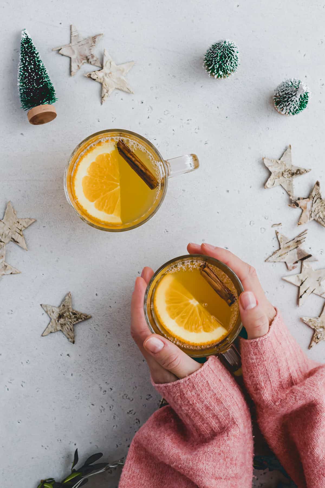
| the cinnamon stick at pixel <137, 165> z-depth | 42.2cm. |
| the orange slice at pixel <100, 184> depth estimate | 42.3cm. |
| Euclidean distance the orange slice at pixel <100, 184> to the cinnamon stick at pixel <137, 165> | 3.5cm. |
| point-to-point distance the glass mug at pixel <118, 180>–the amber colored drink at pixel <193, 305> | 12.1cm. |
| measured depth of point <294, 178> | 47.2cm. |
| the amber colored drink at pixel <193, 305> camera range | 41.5cm. |
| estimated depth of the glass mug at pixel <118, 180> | 42.3cm. |
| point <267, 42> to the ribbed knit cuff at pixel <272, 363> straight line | 29.0cm. |
